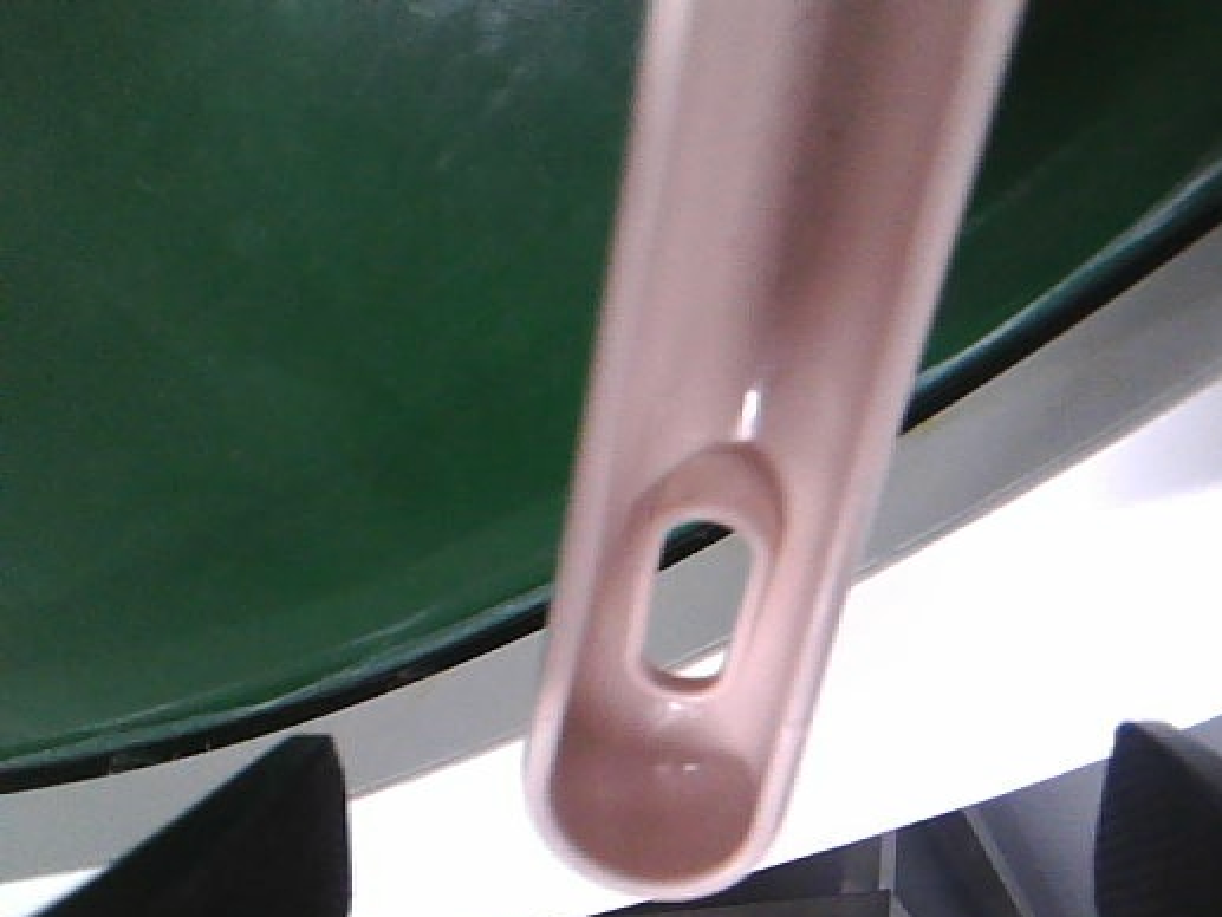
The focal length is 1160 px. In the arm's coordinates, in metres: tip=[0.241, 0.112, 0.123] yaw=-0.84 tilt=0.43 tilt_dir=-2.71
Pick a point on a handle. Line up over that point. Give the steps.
Handle: at (807, 131)
Spot straight below the gripper: (749, 663)
Error right in the picture: about 0.001 m
Error up in the picture: about 0.055 m
Picture right, in the arm's axes = (cos(yaw), sin(yaw)) = (cos(-0.84), sin(-0.84)) = (0.667, -0.745)
Picture up, in the arm's axes = (-sin(yaw), cos(yaw)) = (0.745, 0.667)
Move = error right * picture right + error up * picture up = 0.001 * (0.667, -0.745) + 0.055 * (0.745, 0.667) = (0.042, 0.036) m
Goal = tip + move = (0.241, 0.112) + (0.042, 0.036) = (0.283, 0.148) m
Length of the move = sqrt(0.042^2 + 0.036^2) = 0.055 m
Lined up already (within 0.02 m)? 0.055 >= 0.02, so no
